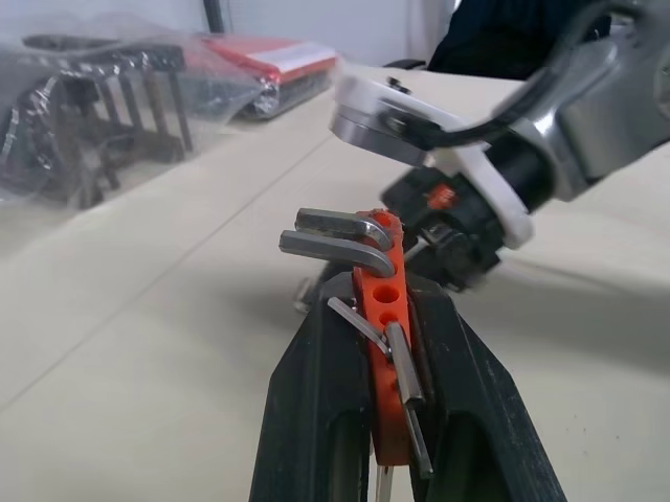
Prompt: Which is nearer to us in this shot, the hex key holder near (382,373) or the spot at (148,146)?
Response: The hex key holder near (382,373)

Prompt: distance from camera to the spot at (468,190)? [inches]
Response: About 6.9 inches

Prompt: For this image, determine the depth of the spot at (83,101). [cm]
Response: About 29.7 centimetres

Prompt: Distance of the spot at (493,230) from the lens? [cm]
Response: About 17.7 centimetres

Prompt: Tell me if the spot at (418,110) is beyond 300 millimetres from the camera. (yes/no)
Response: No

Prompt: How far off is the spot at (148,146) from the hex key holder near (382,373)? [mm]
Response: About 365 millimetres

